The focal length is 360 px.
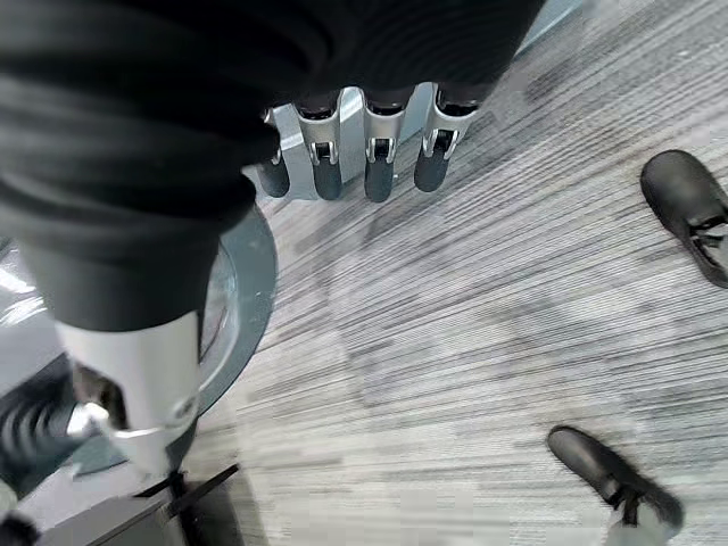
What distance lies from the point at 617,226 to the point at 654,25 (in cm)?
25.3

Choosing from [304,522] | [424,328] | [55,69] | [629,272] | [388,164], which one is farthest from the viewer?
[304,522]

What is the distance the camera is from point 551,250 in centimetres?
54.2

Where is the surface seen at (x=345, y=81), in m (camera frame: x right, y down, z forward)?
(0.000, -0.040, 0.069)

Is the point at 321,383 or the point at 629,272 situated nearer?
the point at 629,272

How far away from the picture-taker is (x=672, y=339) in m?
0.474

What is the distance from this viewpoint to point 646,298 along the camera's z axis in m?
0.485

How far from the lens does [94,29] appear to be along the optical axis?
3.9cm

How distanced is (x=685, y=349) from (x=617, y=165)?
0.260 metres

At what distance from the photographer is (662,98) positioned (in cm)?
44.7

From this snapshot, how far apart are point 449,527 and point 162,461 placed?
2.574 feet

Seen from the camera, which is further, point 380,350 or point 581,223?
point 380,350

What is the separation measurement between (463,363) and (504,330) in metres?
0.097

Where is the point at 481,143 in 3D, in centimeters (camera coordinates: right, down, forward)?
(22.1, -23.7, 58.4)

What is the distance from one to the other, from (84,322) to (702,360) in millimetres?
649

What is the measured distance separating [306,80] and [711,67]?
2.009 ft

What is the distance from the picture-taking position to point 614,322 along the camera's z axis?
50.9 centimetres

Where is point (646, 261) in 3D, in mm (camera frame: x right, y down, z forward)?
(403, -38, 480)

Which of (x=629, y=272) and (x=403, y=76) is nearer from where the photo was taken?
(x=403, y=76)

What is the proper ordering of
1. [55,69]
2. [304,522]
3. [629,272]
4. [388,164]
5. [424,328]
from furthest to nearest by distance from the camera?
1. [304,522]
2. [424,328]
3. [629,272]
4. [388,164]
5. [55,69]

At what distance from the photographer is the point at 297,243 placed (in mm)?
873

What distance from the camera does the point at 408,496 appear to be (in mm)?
753

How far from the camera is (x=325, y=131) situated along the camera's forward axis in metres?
0.135
